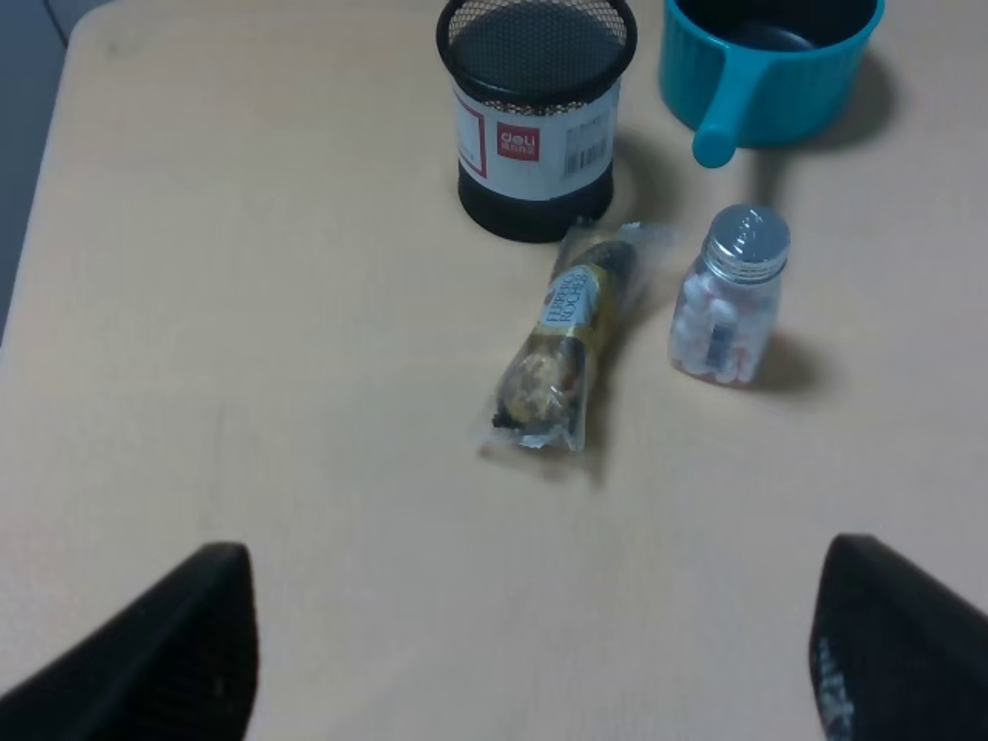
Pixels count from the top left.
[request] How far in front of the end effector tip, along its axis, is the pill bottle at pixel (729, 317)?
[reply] around 26.2 cm
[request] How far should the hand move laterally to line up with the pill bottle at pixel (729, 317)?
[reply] 9.2 cm right
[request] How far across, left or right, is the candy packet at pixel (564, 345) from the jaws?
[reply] 2.5 cm right
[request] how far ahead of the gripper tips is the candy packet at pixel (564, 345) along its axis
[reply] around 26.7 cm
